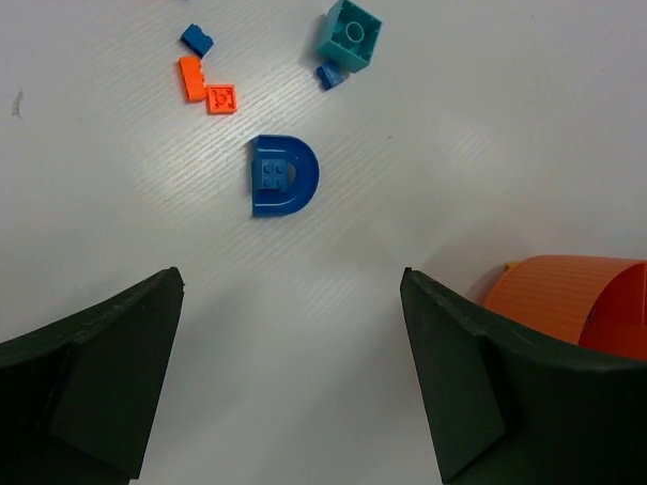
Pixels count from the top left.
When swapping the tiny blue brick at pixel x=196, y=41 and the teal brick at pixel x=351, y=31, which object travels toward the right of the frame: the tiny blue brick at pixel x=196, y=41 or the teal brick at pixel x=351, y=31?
the tiny blue brick
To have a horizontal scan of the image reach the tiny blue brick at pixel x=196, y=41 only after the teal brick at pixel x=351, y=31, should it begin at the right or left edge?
right
